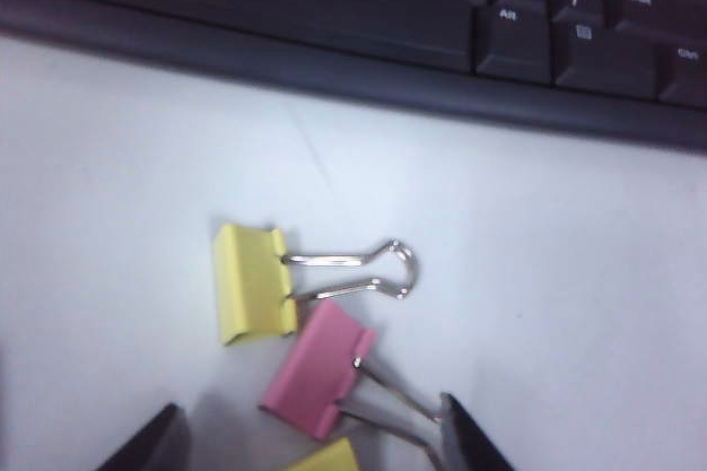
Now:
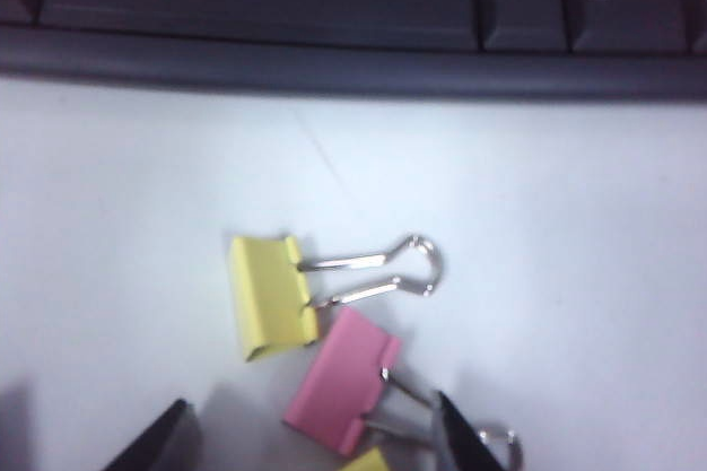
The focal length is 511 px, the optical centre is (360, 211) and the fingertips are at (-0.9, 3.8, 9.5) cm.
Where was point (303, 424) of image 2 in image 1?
[281, 409]
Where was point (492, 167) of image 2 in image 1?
[469, 185]
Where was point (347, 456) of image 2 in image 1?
[321, 440]
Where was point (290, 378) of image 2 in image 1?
[267, 364]
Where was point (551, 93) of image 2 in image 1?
[534, 121]
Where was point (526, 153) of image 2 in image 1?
[501, 175]
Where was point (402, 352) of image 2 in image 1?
[374, 345]
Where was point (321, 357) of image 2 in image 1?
[300, 346]
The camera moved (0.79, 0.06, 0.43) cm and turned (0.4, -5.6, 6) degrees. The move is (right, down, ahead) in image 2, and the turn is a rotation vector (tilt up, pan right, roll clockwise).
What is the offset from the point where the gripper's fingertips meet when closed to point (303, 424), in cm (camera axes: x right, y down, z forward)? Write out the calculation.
Same point in image 1: (281, 409)
Lens distortion: small
Without the rotation = (281, 409) rotated by (-0.4, 5.6, -6) degrees = (352, 416)
Parallax in x = 352 - 303 = 49 px
Pixels from centre = 352 - 360 = -8 px
Depth = (focal length · move right - pixels from centre · move ahead) / parallax = (511 · 0.79 - (-8) · 0.43) / 49 = (403.69 - (-3.44)) / 49 = 407.13 / 49 = 8.3 cm
Right of the camera = (x - centre x) · depth / focal length = (303 - 360) · 8.3 / 511 = -0.9 cm
Down from the camera = (y - centre y) · depth / focal length = (424 - 211) · 8.3 / 511 = 3.5 cm
From the fingertips = (right, down, depth) - fingertips = (-0.9, 3.5, 8.3) - (-0.9, 3.8, 9.5) = (0.0, -0.3, -1.2) cm
If I closed now, would that point be between the fingertips? yes
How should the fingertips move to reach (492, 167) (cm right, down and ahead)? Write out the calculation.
Same point in image 1: (469, 185)
Lens distortion: small
Without the rotation = (469, 185) rotated by (-0.4, 5.6, -6) degrees = (519, 174)
Parallax in x = 519 - 492 = 27 px
Pixels from centre = 519 - 360 = 159 px
Depth = (focal length · move right - pixels from centre · move ahead) / parallax = (511 · 0.79 - 159 · 0.43) / 27 = (403.69 - 68.37) / 27 = 335.32 / 27 = 12.4 cm
Right of the camera = (x - centre x) · depth / focal length = (492 - 360) · 12.4 / 511 = 3.2 cm
Down from the camera = (y - centre y) · depth / focal length = (167 - 211) · 12.4 / 511 = -1.1 cm
From the fingertips = (right, down, depth) - fingertips = (3.2, -1.1, 12.4) - (-0.9, 3.8, 9.5) = (4.1, -4.9, 2.9) cm
If I closed now, would that point be between the fingertips? no
